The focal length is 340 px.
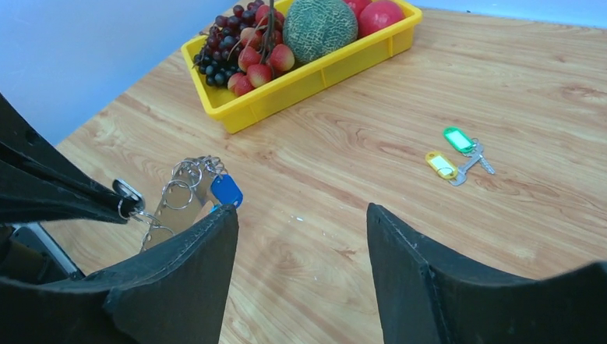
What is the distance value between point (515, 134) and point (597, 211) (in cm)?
12.3

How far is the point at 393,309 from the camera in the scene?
10.4 centimetres

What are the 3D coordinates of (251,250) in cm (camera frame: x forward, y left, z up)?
(40.4, 6.3, -9.4)

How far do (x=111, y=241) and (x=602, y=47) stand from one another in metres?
0.75

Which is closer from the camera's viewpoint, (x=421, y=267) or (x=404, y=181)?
(x=421, y=267)

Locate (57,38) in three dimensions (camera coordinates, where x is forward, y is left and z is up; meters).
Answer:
(0.615, 0.460, 0.249)

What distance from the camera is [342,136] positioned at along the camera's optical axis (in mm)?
483

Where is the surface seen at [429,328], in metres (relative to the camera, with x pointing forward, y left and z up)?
(0.074, -0.028, -0.035)

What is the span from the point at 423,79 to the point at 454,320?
0.51m

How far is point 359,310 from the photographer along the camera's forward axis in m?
0.34

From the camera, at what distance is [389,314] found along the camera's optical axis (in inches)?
4.26

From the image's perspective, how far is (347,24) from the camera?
19.83 inches

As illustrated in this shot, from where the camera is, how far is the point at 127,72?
0.73 metres

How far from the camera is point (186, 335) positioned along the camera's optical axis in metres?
0.09

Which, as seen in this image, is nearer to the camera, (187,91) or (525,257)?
(525,257)

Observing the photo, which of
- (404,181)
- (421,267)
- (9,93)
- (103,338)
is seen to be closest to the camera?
(103,338)

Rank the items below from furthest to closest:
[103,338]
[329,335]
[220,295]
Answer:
[329,335] > [220,295] > [103,338]

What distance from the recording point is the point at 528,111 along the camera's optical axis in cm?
43.6

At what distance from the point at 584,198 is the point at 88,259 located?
60.7cm

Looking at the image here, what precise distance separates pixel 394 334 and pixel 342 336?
0.25m

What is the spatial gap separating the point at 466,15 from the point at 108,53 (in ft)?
2.32

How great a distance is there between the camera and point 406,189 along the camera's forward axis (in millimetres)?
407

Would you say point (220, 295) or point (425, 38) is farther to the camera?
point (425, 38)
